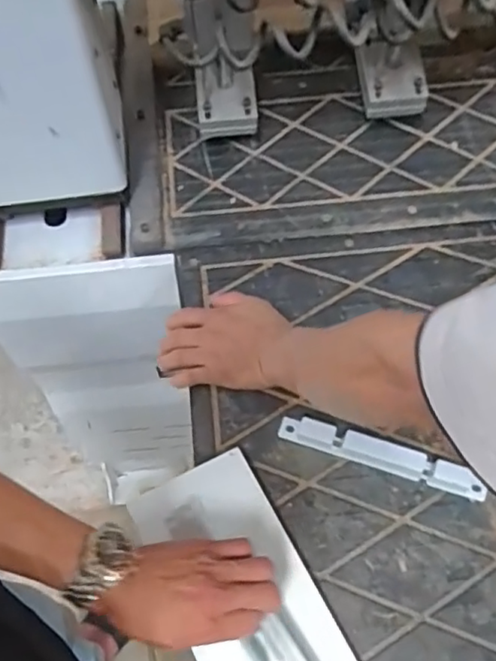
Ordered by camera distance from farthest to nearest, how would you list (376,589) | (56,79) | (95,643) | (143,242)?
1. (95,643)
2. (143,242)
3. (56,79)
4. (376,589)

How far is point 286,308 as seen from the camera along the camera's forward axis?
27.06 inches

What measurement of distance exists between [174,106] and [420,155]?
0.329m

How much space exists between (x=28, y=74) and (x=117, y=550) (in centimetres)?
44.3

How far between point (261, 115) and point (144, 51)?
199 millimetres

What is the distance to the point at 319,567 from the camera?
54.3cm

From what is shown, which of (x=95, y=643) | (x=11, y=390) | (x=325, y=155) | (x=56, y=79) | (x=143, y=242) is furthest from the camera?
(x=11, y=390)

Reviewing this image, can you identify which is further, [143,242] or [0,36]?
[143,242]

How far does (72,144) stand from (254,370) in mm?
312

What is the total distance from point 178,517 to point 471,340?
0.334m

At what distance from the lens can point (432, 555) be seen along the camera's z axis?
0.547 metres

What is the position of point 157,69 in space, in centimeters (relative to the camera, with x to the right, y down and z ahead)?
(-12.4, -34.1, 88.1)

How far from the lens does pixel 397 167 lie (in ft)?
2.607

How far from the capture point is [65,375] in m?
0.914

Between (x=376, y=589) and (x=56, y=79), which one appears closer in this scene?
(x=376, y=589)

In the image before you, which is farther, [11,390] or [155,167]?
[11,390]

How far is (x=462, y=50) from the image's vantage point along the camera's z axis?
2.930ft

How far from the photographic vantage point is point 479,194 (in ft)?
2.551

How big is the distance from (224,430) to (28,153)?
0.363m

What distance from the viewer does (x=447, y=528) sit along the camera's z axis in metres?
0.561

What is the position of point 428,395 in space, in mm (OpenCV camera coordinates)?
(104, 40, 348)

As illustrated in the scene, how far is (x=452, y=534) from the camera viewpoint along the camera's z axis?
558 millimetres

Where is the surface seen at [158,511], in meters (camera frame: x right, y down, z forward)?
(-0.086, 0.175, 0.546)
